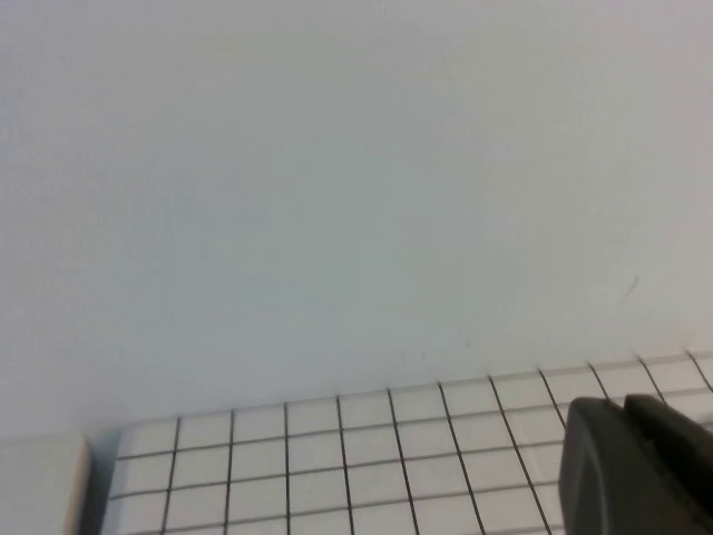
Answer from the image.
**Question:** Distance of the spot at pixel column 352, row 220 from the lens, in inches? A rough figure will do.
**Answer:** 21

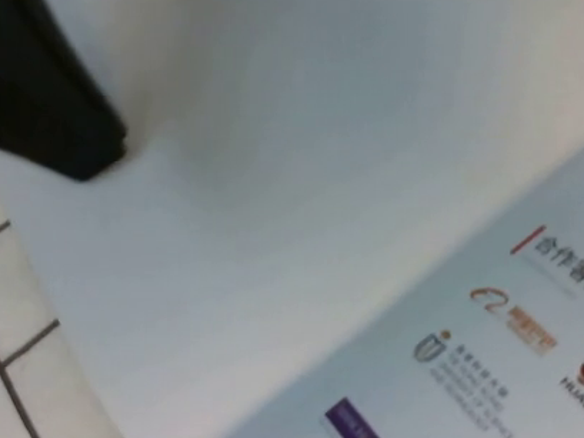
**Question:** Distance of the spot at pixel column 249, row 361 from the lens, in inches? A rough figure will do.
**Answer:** 10

